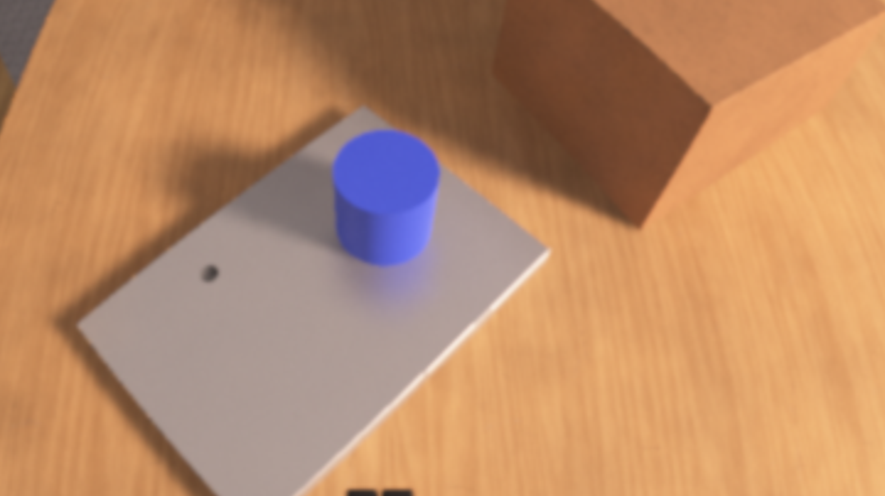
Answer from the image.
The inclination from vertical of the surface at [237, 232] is 90°.
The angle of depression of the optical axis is 58°.
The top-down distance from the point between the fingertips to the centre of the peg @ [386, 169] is 12.0 cm.
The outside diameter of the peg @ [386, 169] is 3.7 cm.
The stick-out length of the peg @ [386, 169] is 3.5 cm.
